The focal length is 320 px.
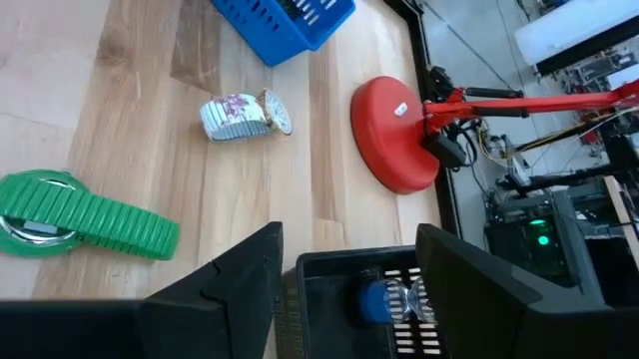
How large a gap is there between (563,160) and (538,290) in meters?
4.513

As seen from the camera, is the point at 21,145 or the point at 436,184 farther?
the point at 436,184

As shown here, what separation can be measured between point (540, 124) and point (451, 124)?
4.508 meters

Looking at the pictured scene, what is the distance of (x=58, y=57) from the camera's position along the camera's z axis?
0.617ft

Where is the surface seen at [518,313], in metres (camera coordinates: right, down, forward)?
(0.036, 0.024, 0.059)

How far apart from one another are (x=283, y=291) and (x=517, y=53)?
6193 millimetres

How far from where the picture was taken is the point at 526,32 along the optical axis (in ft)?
15.866

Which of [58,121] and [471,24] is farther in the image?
[471,24]

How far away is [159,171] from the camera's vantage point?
20.8cm

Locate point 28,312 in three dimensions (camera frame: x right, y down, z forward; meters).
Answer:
(-0.032, 0.014, 0.035)

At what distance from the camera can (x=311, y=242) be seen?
0.276 metres

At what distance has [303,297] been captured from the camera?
0.625 feet

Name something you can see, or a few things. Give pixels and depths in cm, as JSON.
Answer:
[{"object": "green watch", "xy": [85, 224], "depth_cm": 14.7}]

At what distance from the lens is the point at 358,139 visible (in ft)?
1.164

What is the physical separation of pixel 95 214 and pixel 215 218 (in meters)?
0.082

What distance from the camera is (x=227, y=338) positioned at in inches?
2.38

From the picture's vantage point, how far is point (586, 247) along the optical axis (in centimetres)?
226.7

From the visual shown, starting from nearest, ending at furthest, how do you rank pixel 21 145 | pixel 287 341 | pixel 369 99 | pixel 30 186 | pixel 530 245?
pixel 30 186
pixel 21 145
pixel 287 341
pixel 369 99
pixel 530 245
